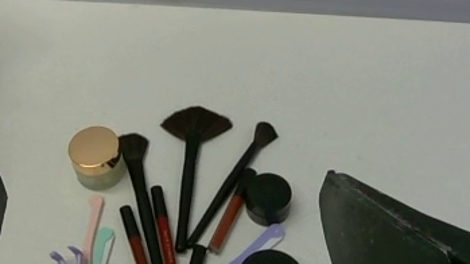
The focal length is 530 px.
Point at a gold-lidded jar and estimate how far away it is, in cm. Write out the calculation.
Location: (92, 150)
Endpoints: (87, 128), (107, 188)
Span in the image = sqrt((107 - 87)^2 + (188 - 128)^2) = 63 px
True span ≈ 6.9 cm
Depth = focal length * true span / span in the image = 530 * 6.9 / 63 = 58.0 cm
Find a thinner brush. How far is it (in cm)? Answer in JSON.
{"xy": [263, 136], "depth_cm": 60.6}
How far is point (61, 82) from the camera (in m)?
0.705
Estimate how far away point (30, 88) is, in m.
0.704
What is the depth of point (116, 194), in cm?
58.3
